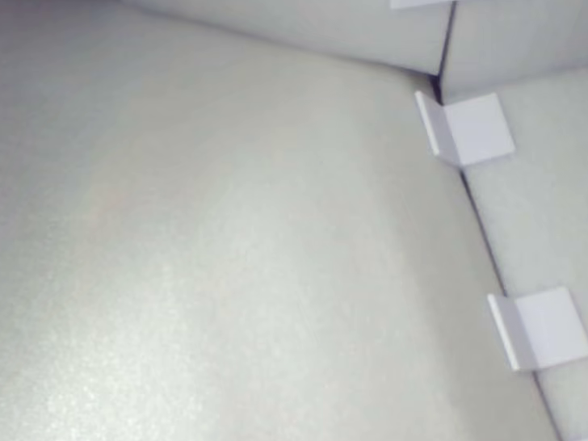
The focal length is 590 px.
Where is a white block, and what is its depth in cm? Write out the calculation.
Pixel: (539, 322)
Endpoints: (530, 295), (553, 366)
Size in the image = sqrt((553 - 530)^2 + (366 - 295)^2) = 75 px
Actual size: about 7.7 cm
Depth = focal length * actual size / size in the image = 590 * 7.7 / 75 = 60.6 cm
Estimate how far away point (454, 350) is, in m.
0.496
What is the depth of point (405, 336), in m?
0.471
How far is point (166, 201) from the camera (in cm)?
41.6
